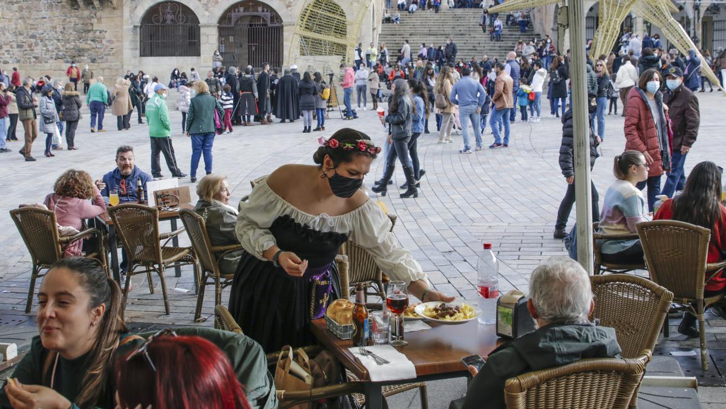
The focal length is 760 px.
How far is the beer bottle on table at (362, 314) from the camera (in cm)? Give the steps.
Opposite edges: (359, 283), (362, 346)
Actual size ≈ 25.9 cm
Size in pixels = √((362 - 359)² + (346 - 283)²) = 63 px
Depth = focal length · actual size / size in pixels = 760 · 25.9 / 63 = 312.4 cm
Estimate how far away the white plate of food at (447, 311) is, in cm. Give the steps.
Opposite edges: (414, 311), (480, 313)
Actual size ≈ 29.4 cm
Size in pixels = √((480 - 414)² + (313 - 311)²) = 66 px
Depth = focal length · actual size / size in pixels = 760 · 29.4 / 66 = 338.5 cm
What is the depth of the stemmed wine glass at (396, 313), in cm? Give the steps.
Opposite edges: (397, 281), (397, 346)
Actual size ≈ 26.9 cm
Size in pixels = 346 - 281 = 65 px
Depth = focal length · actual size / size in pixels = 760 · 26.9 / 65 = 314.5 cm
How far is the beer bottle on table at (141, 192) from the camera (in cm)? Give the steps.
Opposite edges: (140, 178), (141, 204)
Actual size ≈ 22.7 cm
Size in pixels = √((141 - 140)² + (204 - 178)²) = 26 px
Depth = focal length · actual size / size in pixels = 760 · 22.7 / 26 = 663.5 cm
